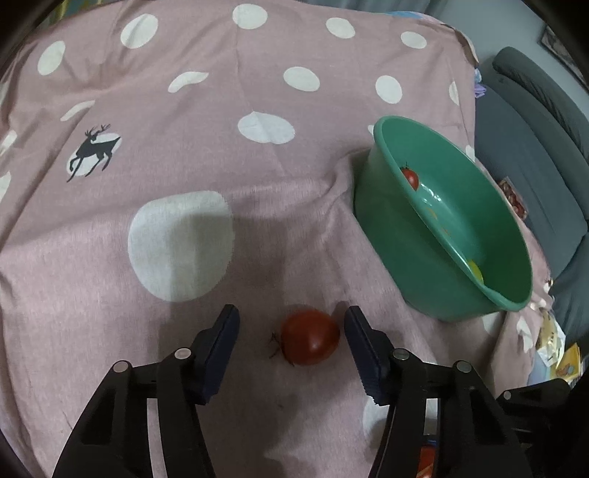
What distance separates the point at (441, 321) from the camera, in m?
Approximately 0.156 meters.
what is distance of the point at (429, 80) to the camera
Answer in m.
Approximately 0.341 meters.
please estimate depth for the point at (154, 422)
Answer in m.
The camera is 0.078 meters from the point at (154, 422).
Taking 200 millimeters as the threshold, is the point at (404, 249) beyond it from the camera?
No.
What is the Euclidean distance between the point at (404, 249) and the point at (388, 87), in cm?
Approximately 45.0 centimeters.
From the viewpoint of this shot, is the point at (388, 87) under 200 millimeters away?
No.
